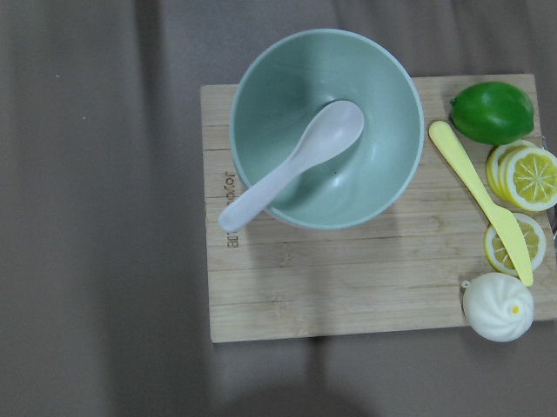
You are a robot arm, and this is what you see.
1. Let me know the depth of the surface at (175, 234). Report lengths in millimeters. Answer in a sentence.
Seen from the camera, the surface at (175, 234) lies at a depth of 377 mm.
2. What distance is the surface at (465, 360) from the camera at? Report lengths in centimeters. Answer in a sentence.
Relative to the camera, the surface at (465, 360) sits at a depth of 37.7 cm.
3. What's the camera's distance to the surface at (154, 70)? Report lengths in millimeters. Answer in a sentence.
The surface at (154, 70) has a depth from the camera of 392 mm.
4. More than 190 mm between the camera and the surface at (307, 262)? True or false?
True
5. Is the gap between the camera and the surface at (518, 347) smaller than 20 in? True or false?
True
